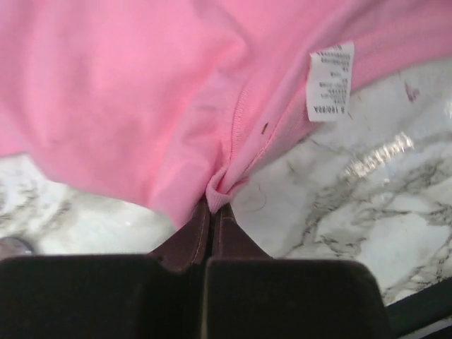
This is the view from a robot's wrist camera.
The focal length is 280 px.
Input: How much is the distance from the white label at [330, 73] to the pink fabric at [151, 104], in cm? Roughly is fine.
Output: 11 cm
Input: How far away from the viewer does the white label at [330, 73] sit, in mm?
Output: 152 mm
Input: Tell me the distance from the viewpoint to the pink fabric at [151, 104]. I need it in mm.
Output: 171 mm
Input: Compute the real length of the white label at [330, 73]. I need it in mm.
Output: 40 mm
